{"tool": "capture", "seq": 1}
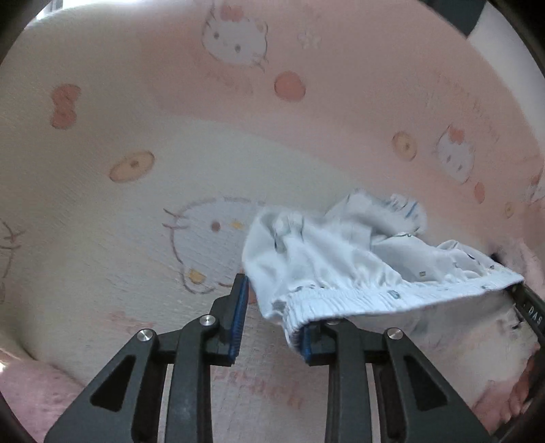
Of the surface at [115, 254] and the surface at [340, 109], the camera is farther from the surface at [340, 109].
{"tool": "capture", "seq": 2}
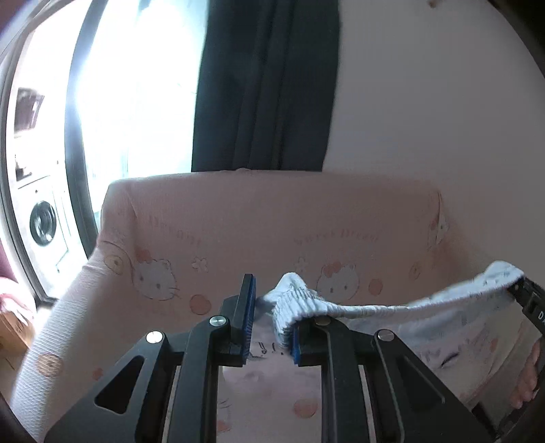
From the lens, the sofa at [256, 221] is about 56 cm away.
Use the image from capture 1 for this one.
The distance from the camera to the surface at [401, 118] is 33 cm.
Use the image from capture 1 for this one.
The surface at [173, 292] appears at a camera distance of 16 cm.
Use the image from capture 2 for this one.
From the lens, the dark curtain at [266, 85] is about 52 cm away.
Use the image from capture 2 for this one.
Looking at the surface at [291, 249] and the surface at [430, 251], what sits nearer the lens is the surface at [291, 249].
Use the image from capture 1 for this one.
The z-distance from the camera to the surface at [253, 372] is 14 cm.
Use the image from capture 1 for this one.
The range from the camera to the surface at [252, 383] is 13 cm.
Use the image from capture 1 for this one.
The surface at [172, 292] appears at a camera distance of 16 cm.
